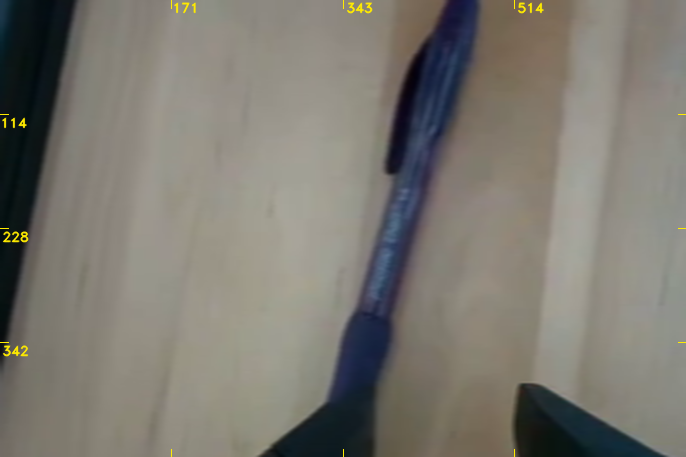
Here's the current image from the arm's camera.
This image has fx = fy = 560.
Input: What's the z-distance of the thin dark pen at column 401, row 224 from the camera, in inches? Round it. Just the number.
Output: 5
